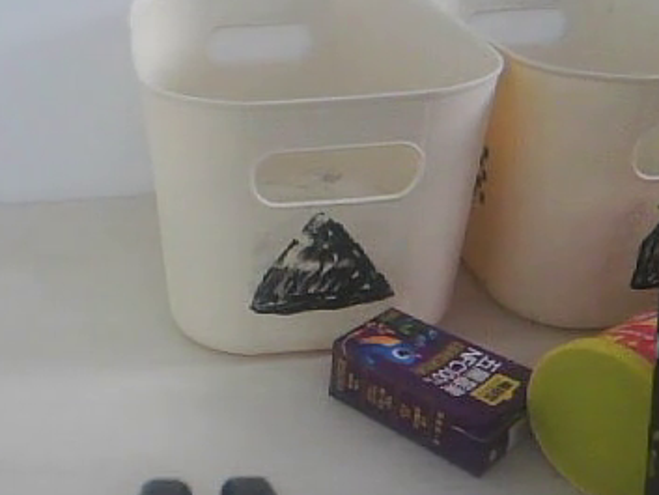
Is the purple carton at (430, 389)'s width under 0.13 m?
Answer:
yes
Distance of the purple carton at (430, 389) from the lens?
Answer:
approx. 0.401 m
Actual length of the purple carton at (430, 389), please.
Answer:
approx. 0.094 m
